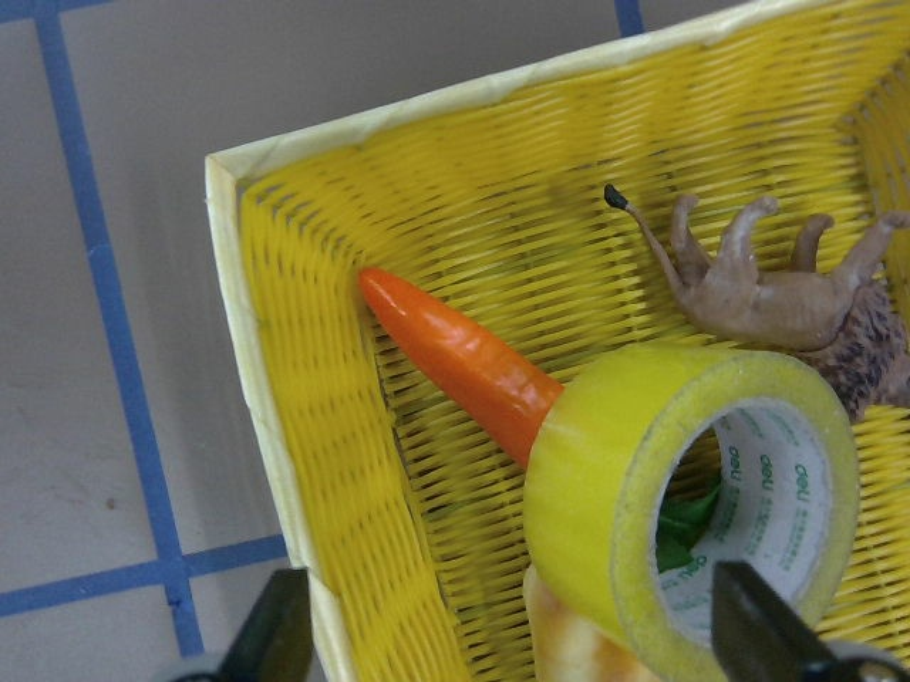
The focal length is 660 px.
horizontal and vertical fingertip correction for the brown toy animal seen at (768,293):
4.0 inches right / 2.6 inches up.
axial distance tip to the brown toy animal seen at (768,293):
3.6 inches.
